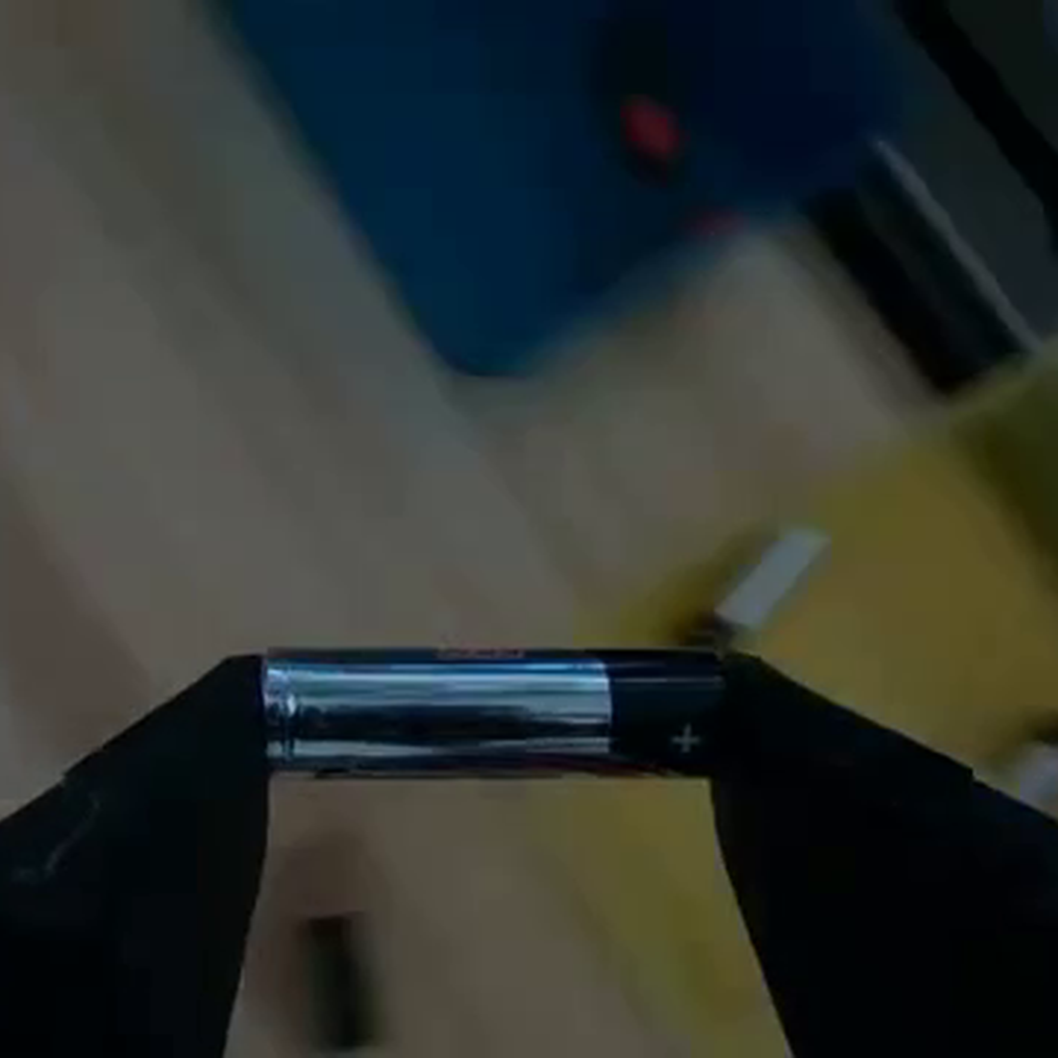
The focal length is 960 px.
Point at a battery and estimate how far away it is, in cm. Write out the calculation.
Pixel: (489, 715)
Edges: (265, 712), (721, 712)
Apparent size = 721 - 265 = 456 px
Actual size: about 4.5 cm
Distance from the camera = focal length * actual size / apparent size = 960 * 4.5 / 456 = 9.5 cm
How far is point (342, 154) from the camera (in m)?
0.286
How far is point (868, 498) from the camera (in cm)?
28.2
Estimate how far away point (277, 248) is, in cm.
27.8
